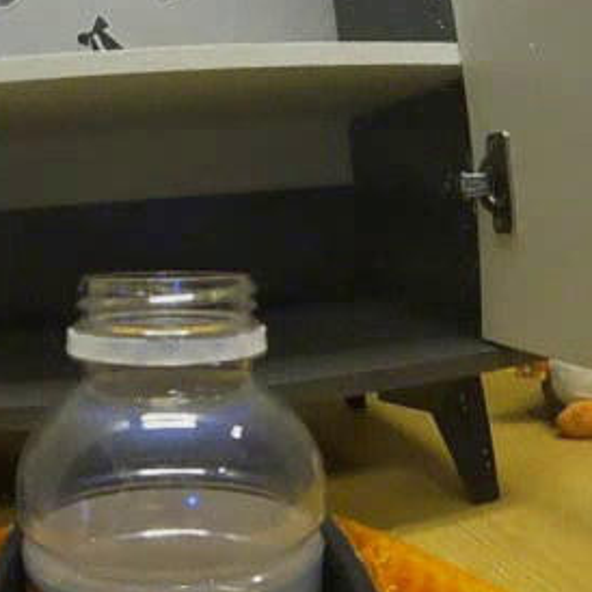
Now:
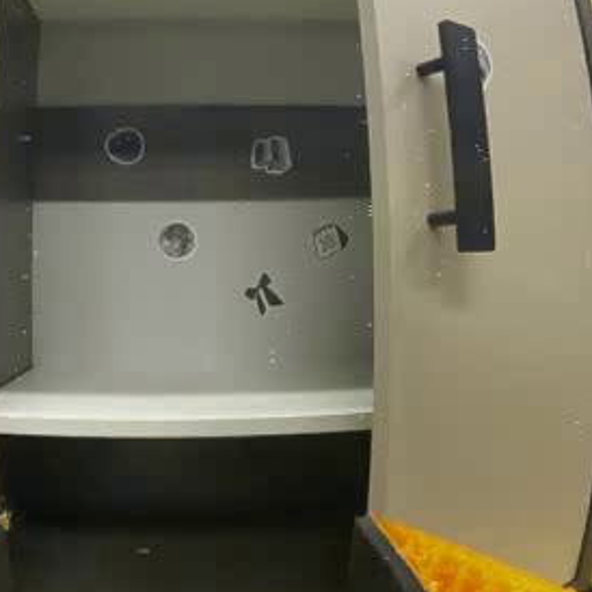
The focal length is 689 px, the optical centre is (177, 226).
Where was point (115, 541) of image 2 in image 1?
out of view
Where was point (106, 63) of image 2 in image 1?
out of view
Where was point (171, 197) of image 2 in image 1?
out of view
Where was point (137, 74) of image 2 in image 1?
out of view
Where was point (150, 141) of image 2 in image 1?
out of view
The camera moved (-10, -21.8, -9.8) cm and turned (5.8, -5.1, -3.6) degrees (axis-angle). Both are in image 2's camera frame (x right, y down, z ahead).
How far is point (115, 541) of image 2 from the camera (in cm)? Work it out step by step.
Same point in image 1: out of view, so can't triangulate
Estimated depth ≈ 65.0 cm
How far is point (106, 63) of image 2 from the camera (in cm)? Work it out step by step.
Same point in image 1: out of view, so can't triangulate
Estimated depth ≈ 76.1 cm
